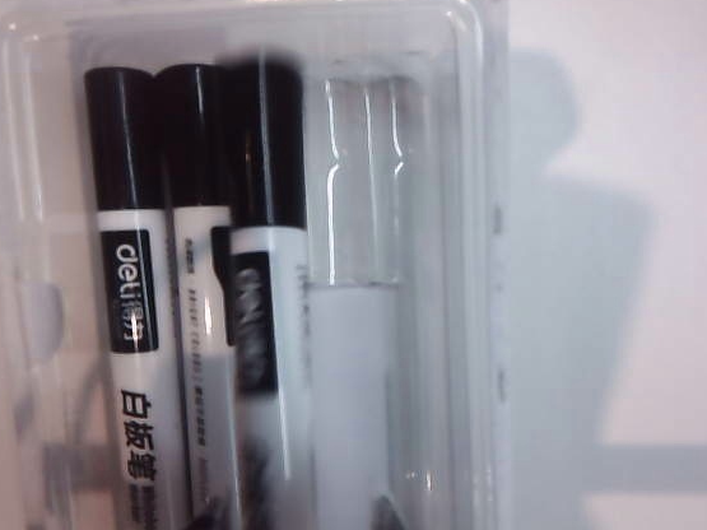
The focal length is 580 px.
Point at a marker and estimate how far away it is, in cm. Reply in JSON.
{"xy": [120, 92], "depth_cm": 12.3}
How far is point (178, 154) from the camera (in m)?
0.124
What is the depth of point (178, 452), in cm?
13.1
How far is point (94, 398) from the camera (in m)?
0.147
